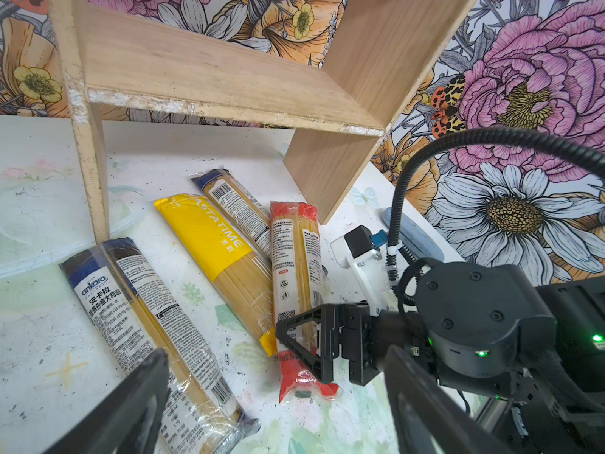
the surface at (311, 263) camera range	36.6 centimeters
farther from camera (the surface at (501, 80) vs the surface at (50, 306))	the surface at (501, 80)
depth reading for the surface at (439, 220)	79.1 centimeters
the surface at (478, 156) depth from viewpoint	69.5 centimeters
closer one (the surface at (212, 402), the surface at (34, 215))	the surface at (212, 402)
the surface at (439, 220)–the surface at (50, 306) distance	86.7 centimeters
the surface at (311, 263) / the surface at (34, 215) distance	37.9 centimeters
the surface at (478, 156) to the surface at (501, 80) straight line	16.3 centimeters
